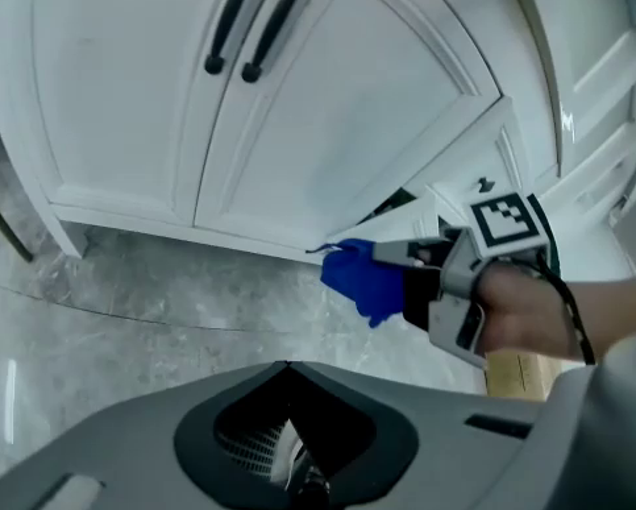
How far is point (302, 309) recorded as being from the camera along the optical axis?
0.630 m

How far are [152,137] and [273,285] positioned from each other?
50.3 cm

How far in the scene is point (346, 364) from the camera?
0.628 m

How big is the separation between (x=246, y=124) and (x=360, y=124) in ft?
0.462

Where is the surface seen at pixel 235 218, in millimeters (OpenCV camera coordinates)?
(-149, -69, 337)

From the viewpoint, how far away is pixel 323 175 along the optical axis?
297 mm

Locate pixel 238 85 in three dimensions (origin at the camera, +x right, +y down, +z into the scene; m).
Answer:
(-0.076, -0.181, 0.163)

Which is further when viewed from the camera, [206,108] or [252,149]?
[252,149]

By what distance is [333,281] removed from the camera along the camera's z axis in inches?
11.56

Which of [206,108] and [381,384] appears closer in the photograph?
[381,384]

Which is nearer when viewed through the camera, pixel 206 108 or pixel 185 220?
pixel 206 108

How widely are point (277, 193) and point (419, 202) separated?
0.872 ft

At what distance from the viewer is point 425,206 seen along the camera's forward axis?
37.5cm

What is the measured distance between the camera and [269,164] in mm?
261

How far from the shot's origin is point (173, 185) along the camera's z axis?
0.800 feet

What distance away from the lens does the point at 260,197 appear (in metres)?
0.309

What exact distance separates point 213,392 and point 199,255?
0.540m
